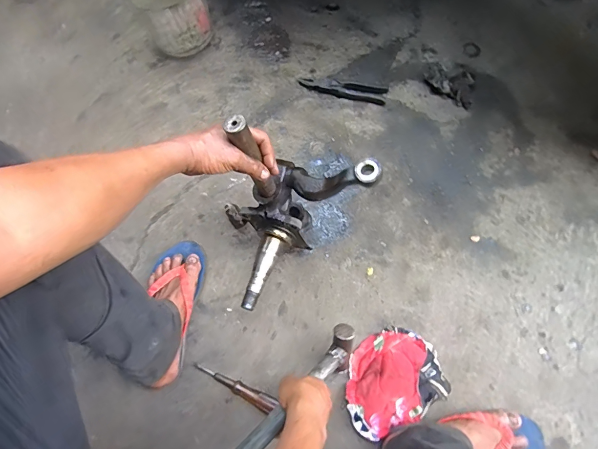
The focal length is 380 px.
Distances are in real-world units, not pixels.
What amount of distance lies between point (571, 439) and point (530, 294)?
25.0 cm

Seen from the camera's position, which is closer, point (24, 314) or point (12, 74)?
point (24, 314)

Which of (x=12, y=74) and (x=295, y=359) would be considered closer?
(x=295, y=359)

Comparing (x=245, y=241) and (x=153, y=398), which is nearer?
(x=153, y=398)

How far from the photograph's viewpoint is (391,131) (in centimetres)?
88.6

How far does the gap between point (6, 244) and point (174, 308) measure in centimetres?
41.0

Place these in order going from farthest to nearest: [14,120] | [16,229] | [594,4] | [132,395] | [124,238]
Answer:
[594,4]
[14,120]
[124,238]
[132,395]
[16,229]

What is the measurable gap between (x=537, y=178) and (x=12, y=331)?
94.1 cm

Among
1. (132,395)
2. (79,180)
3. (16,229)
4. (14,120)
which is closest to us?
(16,229)

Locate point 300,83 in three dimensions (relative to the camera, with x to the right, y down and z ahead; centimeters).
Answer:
(0.4, -35.3, 94.2)

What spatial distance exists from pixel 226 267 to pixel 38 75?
2.308 feet

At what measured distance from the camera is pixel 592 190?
81.3 cm

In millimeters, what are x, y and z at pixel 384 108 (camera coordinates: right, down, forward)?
(207, -280, 909)

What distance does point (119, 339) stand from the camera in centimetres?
52.1

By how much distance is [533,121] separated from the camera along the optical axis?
0.883 meters

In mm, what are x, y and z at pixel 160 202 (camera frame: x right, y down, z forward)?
(-303, -47, 820)

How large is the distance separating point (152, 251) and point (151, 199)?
4.63 inches

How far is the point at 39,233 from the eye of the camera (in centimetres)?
29.0

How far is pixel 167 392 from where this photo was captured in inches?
26.85

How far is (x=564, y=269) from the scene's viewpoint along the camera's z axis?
0.753m

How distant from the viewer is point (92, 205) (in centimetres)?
33.3

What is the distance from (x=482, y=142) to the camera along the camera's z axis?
0.868 meters

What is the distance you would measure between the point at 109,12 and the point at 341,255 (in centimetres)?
93.1
